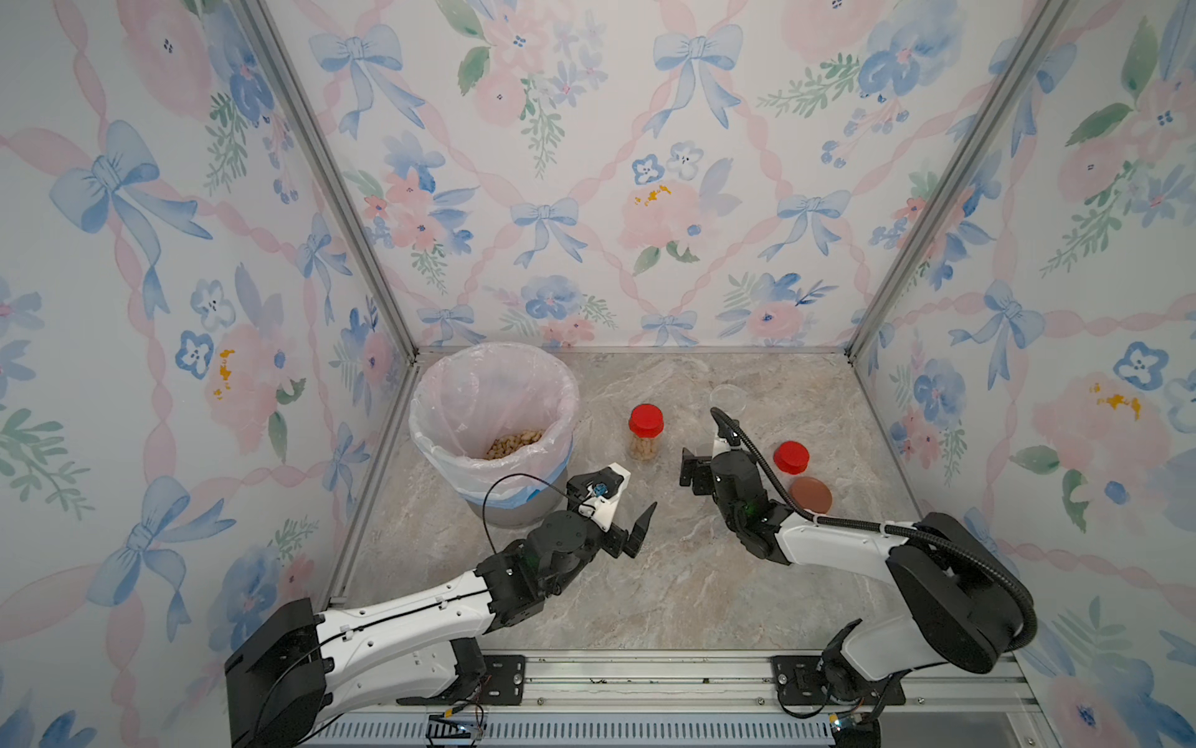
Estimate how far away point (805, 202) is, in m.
0.965
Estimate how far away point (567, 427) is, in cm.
74.0
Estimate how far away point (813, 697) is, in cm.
73.9
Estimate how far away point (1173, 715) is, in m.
0.562
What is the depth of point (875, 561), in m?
0.512
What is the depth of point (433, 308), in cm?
116.5
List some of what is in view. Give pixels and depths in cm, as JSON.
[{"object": "red jar lid", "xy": [792, 457], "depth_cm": 101.3}]
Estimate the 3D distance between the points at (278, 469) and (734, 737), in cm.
83.5
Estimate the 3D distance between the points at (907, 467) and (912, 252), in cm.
47.8
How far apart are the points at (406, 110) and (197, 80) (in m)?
0.293
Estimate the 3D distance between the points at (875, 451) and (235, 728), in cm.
114.6
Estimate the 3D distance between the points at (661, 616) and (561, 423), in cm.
39.5
